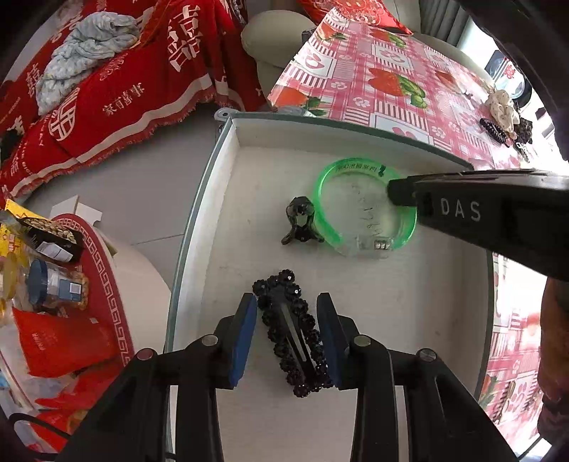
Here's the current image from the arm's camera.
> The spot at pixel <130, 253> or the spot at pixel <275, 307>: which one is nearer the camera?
the spot at pixel <275, 307>
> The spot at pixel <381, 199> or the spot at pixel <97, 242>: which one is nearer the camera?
the spot at pixel <381, 199>
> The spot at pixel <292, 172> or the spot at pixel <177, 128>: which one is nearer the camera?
the spot at pixel <292, 172>
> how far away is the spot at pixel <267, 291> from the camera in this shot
13.1 centimeters
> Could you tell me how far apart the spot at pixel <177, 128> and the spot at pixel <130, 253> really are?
67.9 centimeters
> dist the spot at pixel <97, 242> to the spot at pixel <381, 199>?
54.8 centimeters
